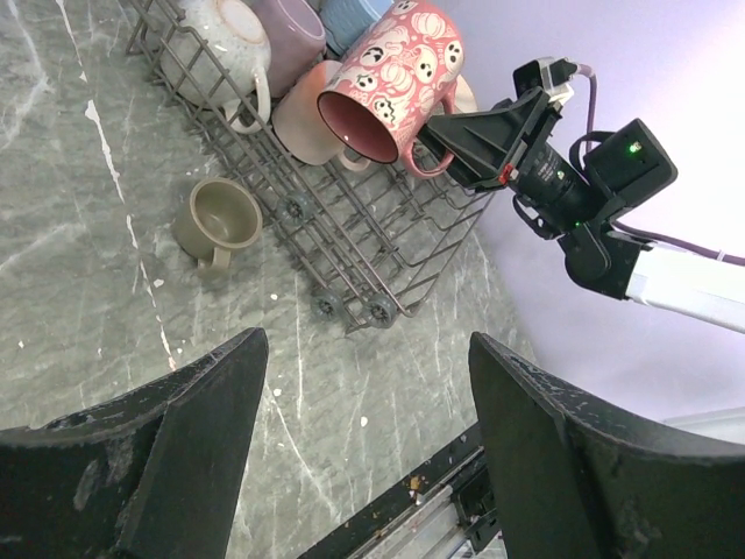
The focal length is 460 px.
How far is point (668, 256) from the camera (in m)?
0.44
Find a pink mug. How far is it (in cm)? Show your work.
Pixel: (402, 70)
Opposite edges: (365, 157), (455, 28)
Apparent size = √((455 - 365)² + (157 - 28)²) = 157 px
Physical size ≈ 13.4 cm
Depth = focal length · physical size / apparent size = 460 · 13.4 / 157 = 39.3 cm
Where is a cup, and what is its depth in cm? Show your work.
Pixel: (218, 221)
Opposite edges: (187, 252), (246, 191)
Apparent size = √((246 - 187)² + (252 - 191)²) = 85 px
Physical size ≈ 7.5 cm
Depth = focal length · physical size / apparent size = 460 · 7.5 / 85 = 40.6 cm
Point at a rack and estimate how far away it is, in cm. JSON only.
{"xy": [376, 233], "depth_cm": 60.2}
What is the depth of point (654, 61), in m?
0.66
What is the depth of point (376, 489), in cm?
45.6
